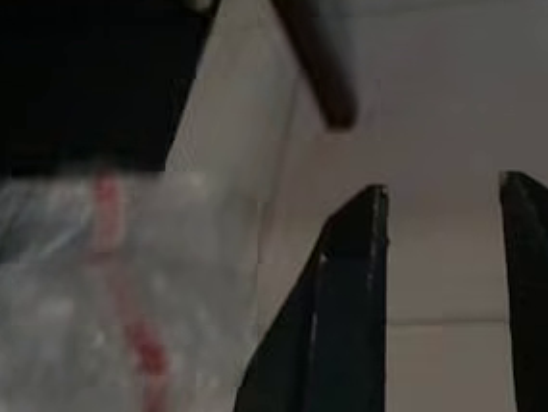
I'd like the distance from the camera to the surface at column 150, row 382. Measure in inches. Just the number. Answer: 33.6
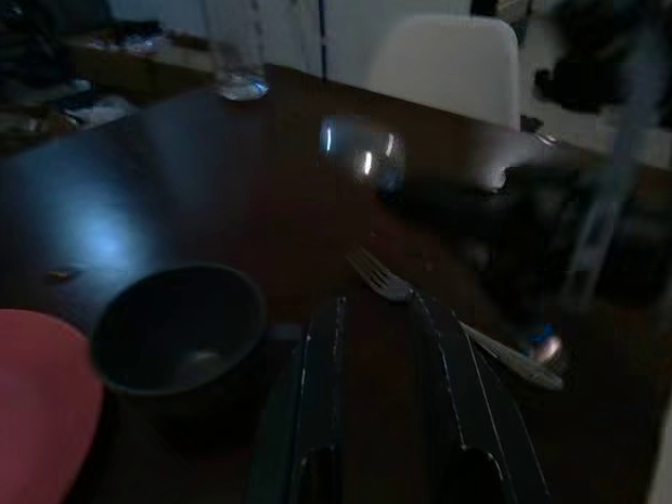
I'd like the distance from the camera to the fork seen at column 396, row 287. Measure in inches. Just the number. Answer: 13.8
